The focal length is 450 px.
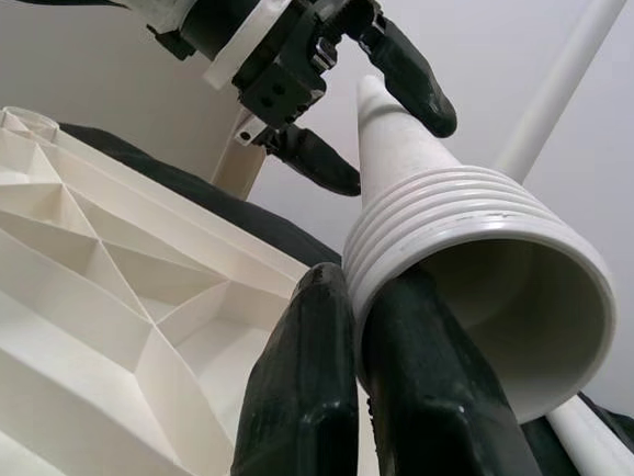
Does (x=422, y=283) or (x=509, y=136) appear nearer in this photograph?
(x=422, y=283)

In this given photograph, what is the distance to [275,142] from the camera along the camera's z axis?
0.891ft

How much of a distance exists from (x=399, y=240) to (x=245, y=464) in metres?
0.042

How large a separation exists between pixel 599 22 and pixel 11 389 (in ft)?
2.686

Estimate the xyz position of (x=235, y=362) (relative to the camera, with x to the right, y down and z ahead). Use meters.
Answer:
(-0.054, 0.082, 0.293)

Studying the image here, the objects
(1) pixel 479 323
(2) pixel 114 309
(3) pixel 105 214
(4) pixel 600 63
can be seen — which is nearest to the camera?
(1) pixel 479 323

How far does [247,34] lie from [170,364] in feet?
0.561

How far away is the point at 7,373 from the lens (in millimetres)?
194

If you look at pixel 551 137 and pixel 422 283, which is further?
pixel 551 137

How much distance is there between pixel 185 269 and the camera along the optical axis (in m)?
0.326

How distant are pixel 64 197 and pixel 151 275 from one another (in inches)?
4.76

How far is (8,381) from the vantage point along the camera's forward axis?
194 millimetres

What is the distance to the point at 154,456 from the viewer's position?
18.1 cm

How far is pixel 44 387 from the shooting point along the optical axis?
0.191 m

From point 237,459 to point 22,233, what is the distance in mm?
287

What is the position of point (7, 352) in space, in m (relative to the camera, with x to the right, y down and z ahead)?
(-0.136, 0.050, 0.194)

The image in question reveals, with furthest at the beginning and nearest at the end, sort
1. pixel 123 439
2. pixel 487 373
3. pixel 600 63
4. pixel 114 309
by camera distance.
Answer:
1. pixel 600 63
2. pixel 114 309
3. pixel 123 439
4. pixel 487 373

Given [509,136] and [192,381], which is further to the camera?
[509,136]

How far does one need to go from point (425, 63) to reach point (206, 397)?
0.206 m

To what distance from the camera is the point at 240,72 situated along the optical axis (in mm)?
199

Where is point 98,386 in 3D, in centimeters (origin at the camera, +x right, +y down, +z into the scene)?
(-11.3, 7.7, 22.9)

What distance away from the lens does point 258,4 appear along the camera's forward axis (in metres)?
0.181

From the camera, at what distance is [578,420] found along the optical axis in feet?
1.459
